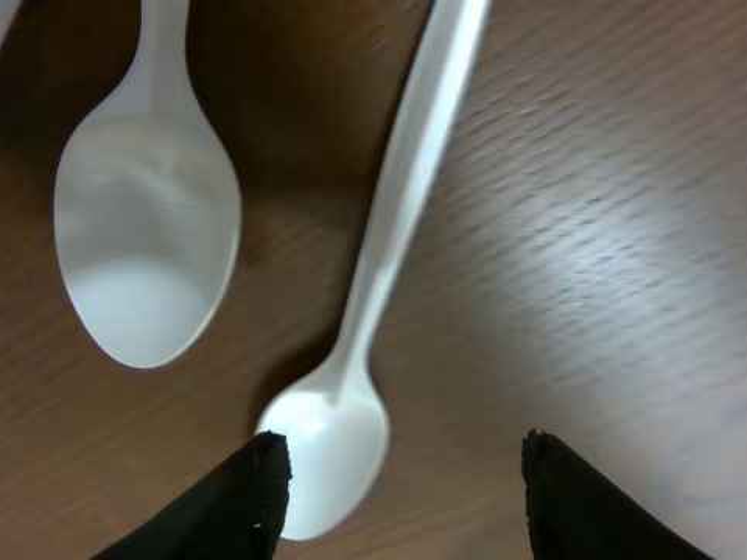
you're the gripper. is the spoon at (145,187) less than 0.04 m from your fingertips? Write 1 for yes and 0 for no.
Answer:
0
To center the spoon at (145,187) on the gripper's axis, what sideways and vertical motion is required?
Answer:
left 0.056 m; up 0.042 m
